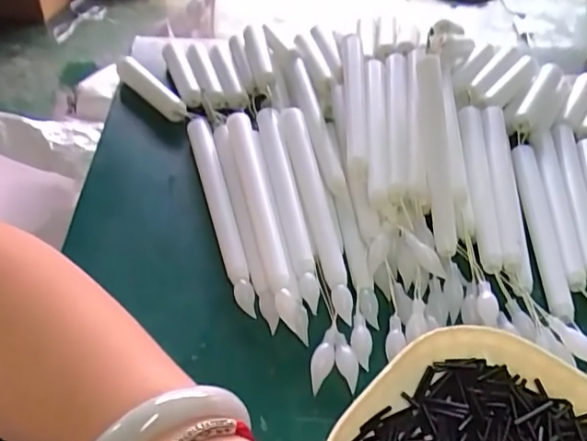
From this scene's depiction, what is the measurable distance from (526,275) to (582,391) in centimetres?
7.2

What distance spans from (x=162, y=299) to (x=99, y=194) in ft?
0.327

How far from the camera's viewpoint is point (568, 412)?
24.5 cm

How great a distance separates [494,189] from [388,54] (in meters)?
0.156

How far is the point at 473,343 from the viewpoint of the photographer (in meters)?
0.265

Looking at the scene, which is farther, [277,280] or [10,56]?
[10,56]

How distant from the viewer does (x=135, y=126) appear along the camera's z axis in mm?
423

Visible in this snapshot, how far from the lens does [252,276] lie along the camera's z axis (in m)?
0.303

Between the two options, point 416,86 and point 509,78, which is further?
point 509,78

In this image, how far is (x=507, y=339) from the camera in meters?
0.264

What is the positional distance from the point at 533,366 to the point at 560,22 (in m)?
2.722

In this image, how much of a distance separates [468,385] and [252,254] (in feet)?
0.440

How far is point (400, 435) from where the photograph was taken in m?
0.238

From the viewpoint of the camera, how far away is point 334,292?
0.940ft

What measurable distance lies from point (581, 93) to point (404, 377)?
1.086 feet

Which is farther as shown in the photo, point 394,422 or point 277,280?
point 277,280

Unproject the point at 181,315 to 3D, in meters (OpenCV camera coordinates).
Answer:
(-0.062, 0.053, 0.299)

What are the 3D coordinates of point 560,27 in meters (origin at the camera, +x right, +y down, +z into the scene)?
(1.255, -0.907, 2.529)

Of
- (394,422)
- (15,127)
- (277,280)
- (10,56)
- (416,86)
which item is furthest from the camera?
(10,56)

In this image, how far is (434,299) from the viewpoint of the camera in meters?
0.296

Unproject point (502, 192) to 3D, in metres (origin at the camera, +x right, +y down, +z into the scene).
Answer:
(0.134, -0.018, 0.345)

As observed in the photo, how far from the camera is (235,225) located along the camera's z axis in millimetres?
330

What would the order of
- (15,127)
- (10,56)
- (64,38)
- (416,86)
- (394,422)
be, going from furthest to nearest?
(64,38), (10,56), (15,127), (416,86), (394,422)
